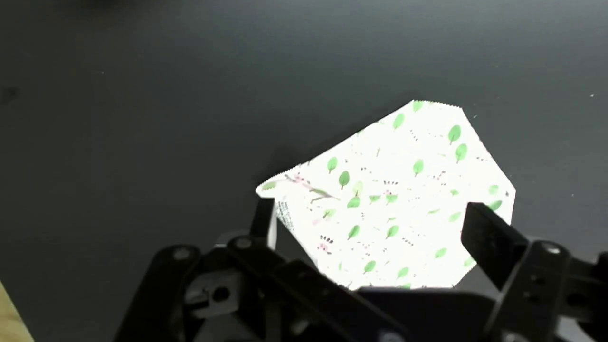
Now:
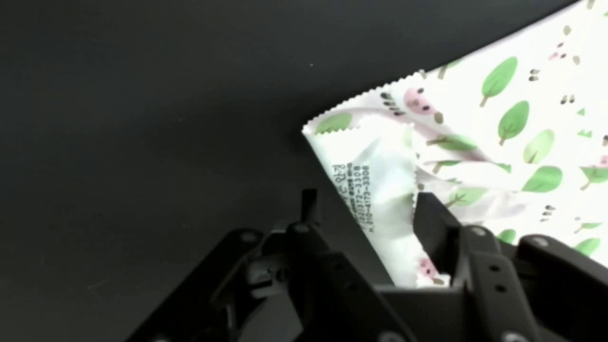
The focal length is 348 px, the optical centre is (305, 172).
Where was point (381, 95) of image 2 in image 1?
[284, 175]
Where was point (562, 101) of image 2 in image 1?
[361, 169]
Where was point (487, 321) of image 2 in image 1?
on the gripper
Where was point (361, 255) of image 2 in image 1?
[291, 246]
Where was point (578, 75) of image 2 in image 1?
[364, 159]
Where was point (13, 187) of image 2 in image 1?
[118, 230]
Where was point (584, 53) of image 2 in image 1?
[363, 151]
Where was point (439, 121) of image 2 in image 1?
[309, 183]
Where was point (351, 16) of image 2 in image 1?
[269, 145]
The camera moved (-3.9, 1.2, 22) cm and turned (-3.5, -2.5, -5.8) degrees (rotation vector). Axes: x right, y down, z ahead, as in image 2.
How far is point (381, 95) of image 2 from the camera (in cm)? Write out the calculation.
Same point in image 1: (284, 175)
Lens distortion: small
Corrected for the turn = (284, 175) rotated by (3.5, 2.5, 5.8) degrees = (300, 152)
Shift in x = 300 - 381 = -81 px
Pixels from centre = 300 - 305 = -5 px
Depth = (focal length · move right - pixels from centre · move ahead) / shift = (348 · (-3.9) - (-5) · 22) / (-81) = (-1357.2 - (-110)) / (-81) = -1247.2 / (-81) = 15.4 cm
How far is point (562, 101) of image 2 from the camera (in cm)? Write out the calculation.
Same point in image 1: (361, 169)
Lens distortion: small
Corrected for the turn = (361, 169) rotated by (3.5, 2.5, 5.8) degrees = (378, 154)
Shift in x = 378 - 562 = -184 px
Pixels from centre = 378 - 305 = 73 px
Depth = (focal length · move right - pixels from centre · move ahead) / shift = (348 · (-3.9) - 73 · 22) / (-184) = (-1357.2 - 1606) / (-184) = -2963.2 / (-184) = 16.1 cm
